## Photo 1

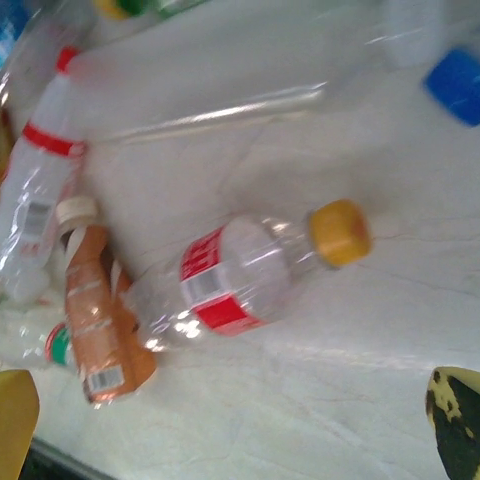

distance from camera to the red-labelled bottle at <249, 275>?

0.195 m.

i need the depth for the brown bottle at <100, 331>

0.292 m.

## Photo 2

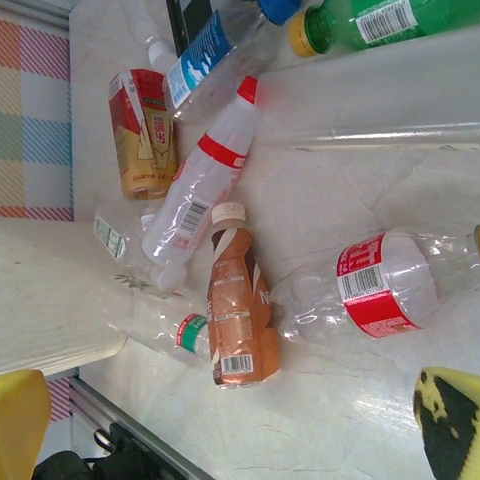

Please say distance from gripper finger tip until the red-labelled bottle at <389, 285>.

0.151 m.

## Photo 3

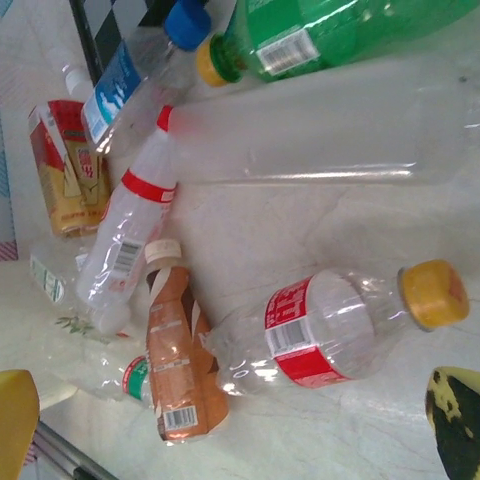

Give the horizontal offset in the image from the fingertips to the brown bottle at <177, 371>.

Left 0.038 m.

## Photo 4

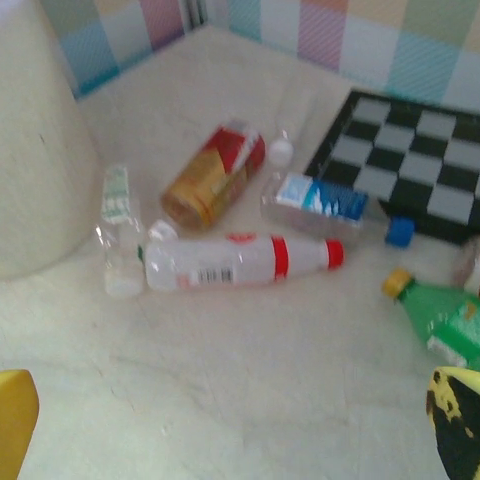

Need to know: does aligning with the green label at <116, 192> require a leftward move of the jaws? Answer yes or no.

Yes.

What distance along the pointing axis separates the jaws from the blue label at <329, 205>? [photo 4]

0.319 m.

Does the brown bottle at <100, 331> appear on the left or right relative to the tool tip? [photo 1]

Left.

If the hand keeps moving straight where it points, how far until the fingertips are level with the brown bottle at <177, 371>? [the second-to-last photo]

0.159 m.

